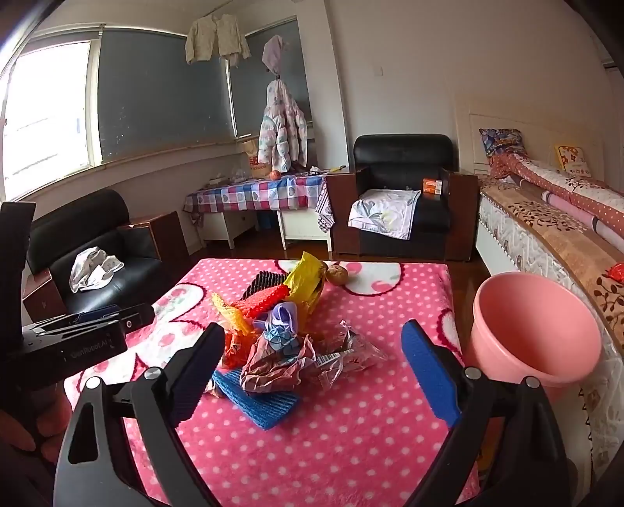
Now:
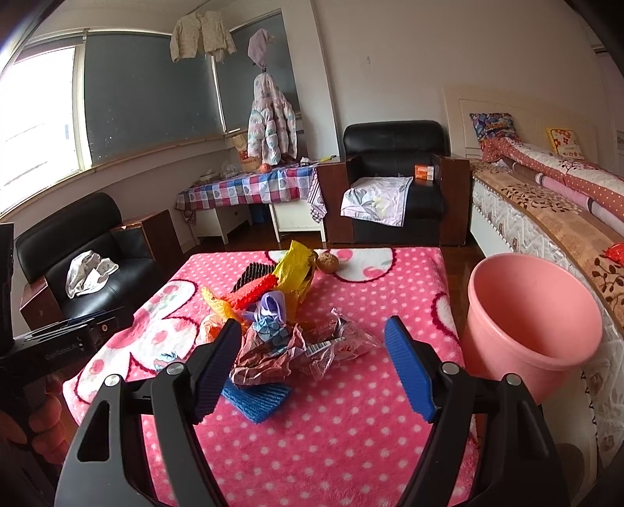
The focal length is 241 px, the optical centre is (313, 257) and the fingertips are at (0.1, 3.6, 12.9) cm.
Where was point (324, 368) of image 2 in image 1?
[333, 379]
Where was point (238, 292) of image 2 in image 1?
[249, 300]
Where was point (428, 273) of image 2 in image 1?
[435, 290]
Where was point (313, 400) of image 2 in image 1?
[321, 409]
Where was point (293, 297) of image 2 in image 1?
[303, 308]
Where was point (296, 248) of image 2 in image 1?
[307, 259]
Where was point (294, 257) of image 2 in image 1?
[305, 268]
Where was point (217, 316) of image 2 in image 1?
[228, 322]
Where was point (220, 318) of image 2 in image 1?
[231, 325]
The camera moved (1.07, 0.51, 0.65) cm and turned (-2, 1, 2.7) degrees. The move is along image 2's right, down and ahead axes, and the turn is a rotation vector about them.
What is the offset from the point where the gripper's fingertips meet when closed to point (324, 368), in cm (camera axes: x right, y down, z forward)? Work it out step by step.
Same point in image 1: (333, 379)
Lens distortion: too large to triangulate
Depth: about 21.3 cm
Right of the camera: about 1.1 cm
Down from the camera: about 10.6 cm
From the fingertips = (right, down, depth) - fingertips = (1.1, 10.6, 21.3) - (0.1, 3.6, 12.9) = (1.0, 7.0, 8.4) cm
If I closed now, would that point be between the fingertips? no
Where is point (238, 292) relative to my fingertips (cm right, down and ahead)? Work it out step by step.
Same point in image 1: (249, 300)
Lens distortion: small
Without the rotation = (249, 300) rotated by (2, -1, -2.7) degrees = (247, 295)
Parallax in x = 247 - 238 = 9 px, too small to triangulate
Depth: about 28.8 cm
Right of the camera: about -9.3 cm
Down from the camera: about 4.4 cm
From the fingertips = (right, down, depth) - fingertips = (-9.3, 4.4, 28.8) - (0.1, 3.6, 12.9) = (-9.4, 0.8, 15.9) cm
If I closed now, would that point be between the fingertips? no
